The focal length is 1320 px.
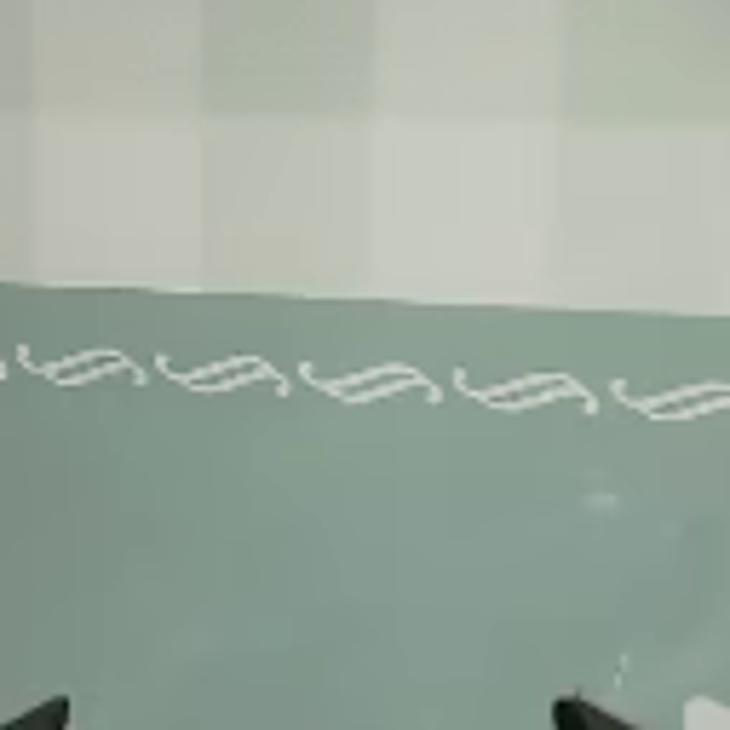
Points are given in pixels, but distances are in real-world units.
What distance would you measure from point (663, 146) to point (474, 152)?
41 mm

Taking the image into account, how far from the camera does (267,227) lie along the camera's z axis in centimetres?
31.2

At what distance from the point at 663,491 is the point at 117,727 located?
0.491 feet

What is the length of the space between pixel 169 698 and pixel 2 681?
4.5 centimetres

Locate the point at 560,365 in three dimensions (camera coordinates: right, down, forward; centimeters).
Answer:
(4.5, 0.0, 30.7)

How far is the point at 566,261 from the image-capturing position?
304 mm

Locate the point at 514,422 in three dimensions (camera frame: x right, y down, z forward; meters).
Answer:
(0.035, 0.014, 0.310)

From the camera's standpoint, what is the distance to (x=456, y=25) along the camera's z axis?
0.301 m

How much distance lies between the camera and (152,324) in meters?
0.319

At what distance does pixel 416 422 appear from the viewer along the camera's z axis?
1.026ft

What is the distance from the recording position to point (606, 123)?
0.299 metres

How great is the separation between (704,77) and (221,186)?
11.0 centimetres

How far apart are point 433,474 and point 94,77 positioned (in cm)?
12.3

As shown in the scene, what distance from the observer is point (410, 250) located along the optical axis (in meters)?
0.308

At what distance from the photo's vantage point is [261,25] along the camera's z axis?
30.7 centimetres

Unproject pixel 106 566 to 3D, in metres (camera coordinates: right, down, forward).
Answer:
(-0.065, 0.051, 0.328)

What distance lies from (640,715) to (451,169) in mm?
136

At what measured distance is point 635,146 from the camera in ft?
0.979
